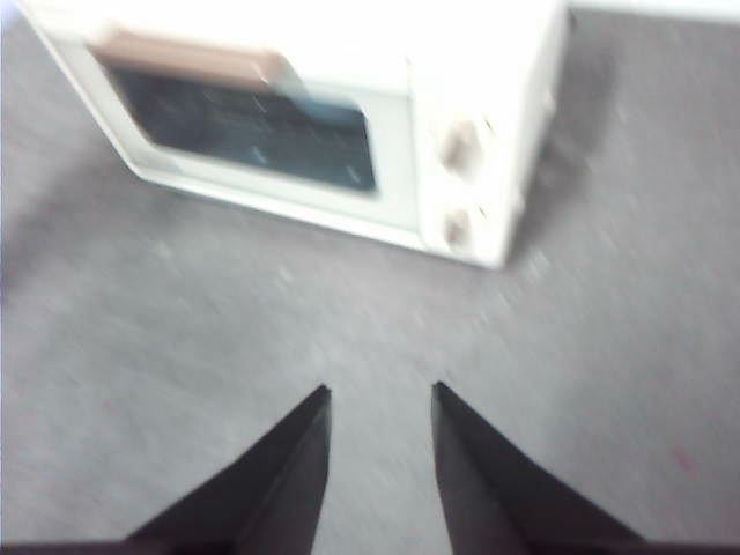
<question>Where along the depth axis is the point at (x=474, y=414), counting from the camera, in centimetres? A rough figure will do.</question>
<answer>10</answer>
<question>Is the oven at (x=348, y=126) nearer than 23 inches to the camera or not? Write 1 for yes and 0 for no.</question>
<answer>1</answer>
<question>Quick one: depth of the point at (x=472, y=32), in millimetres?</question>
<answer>285</answer>
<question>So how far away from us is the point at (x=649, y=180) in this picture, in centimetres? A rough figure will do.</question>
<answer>49</answer>
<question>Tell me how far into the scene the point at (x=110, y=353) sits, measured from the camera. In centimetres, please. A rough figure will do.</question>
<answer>43</answer>
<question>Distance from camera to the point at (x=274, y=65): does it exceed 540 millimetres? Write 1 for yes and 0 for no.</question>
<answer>0</answer>
